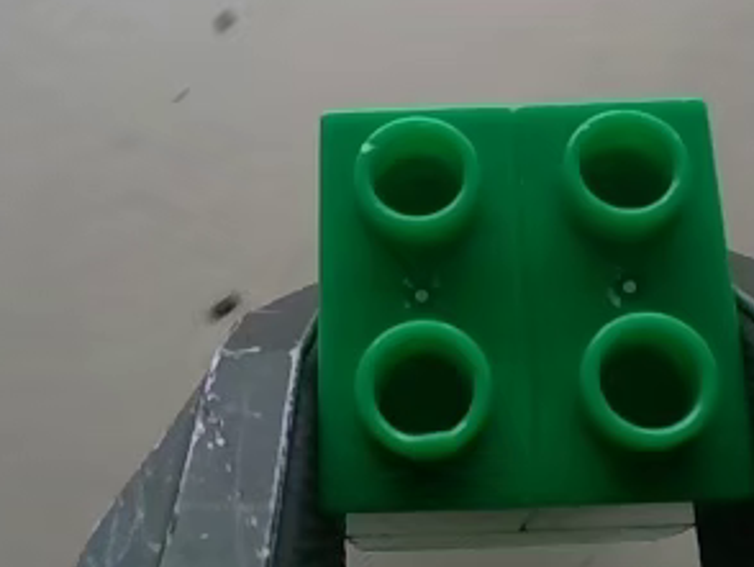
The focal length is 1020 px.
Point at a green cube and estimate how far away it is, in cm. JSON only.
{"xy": [532, 342], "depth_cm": 7.6}
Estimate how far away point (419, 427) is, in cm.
7.7
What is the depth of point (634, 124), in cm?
7.9
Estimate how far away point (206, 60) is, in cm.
14.0
